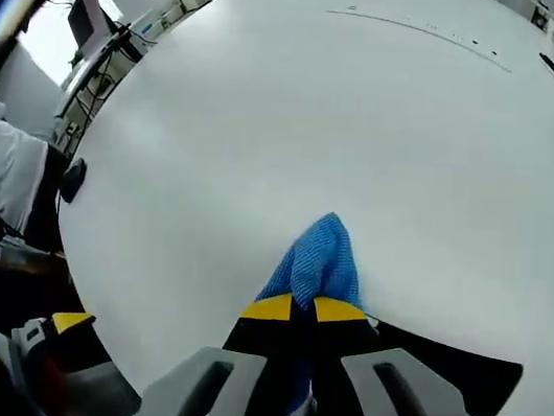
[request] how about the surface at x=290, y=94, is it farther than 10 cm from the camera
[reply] yes
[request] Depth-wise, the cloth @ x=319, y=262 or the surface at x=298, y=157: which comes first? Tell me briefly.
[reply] It's the cloth @ x=319, y=262.
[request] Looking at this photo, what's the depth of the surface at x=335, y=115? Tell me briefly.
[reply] 17 cm.
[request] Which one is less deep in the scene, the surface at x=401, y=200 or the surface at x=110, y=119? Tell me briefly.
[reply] The surface at x=401, y=200 is in front.
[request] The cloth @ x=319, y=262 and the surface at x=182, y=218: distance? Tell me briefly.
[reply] Straight line: 13 cm.
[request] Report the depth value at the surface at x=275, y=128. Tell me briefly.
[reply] Somewhere near 19 cm.
